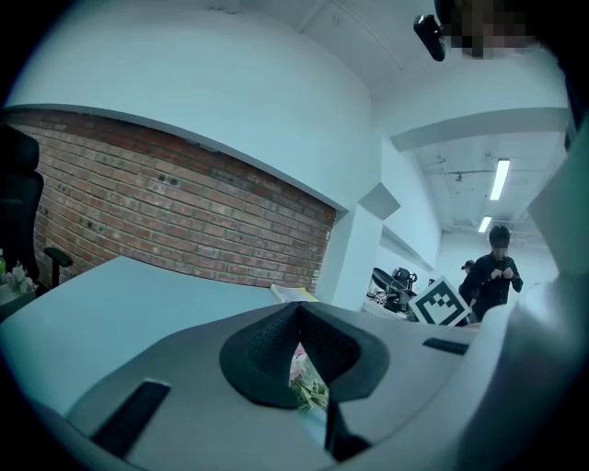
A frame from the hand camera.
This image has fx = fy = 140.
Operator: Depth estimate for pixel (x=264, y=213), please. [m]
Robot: 0.802 meters.
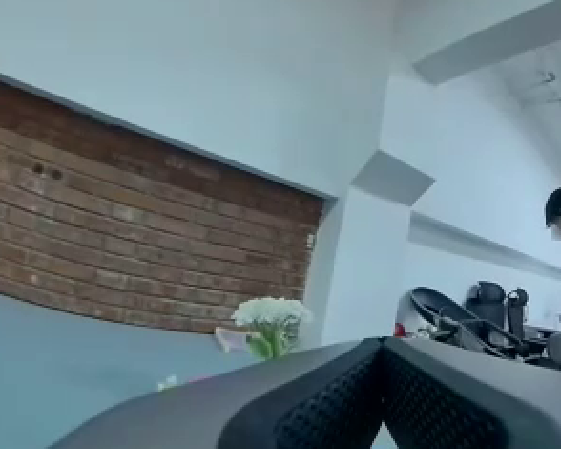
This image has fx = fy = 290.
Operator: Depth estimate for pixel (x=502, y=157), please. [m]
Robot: 1.890 meters.
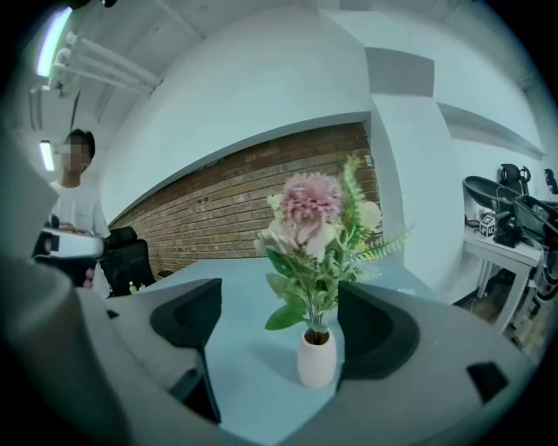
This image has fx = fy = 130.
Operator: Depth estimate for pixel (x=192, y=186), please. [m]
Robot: 0.893 meters.
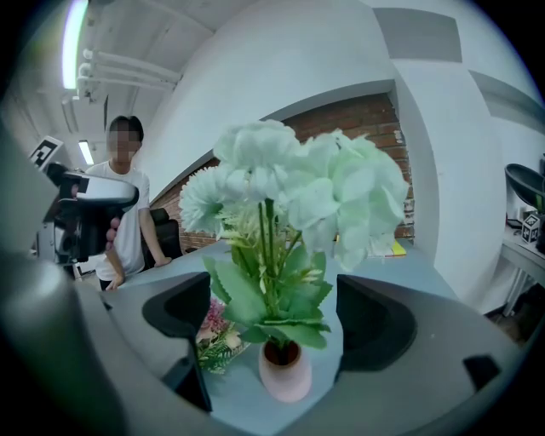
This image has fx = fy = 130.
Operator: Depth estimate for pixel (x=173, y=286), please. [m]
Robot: 0.049 meters.
